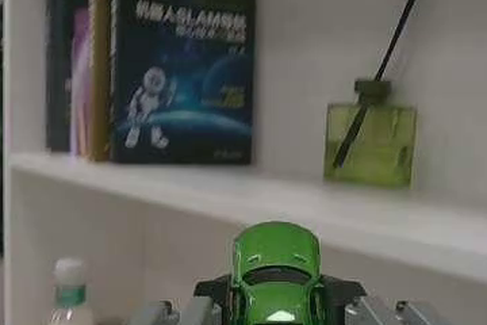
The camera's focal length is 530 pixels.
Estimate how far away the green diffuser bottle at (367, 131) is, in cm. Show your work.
Physical span ≈ 9.9 cm
Opposite edges: (326, 128), (415, 136)
Span in the image = √((415 - 326)² + (136 - 128)²) = 89 px
Distance from the camera = focal length × physical span / span in the image = 530 × 9.9 / 89 = 59.0 cm
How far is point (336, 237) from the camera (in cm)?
37.4
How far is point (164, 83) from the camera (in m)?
0.670
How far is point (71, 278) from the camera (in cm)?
70.9
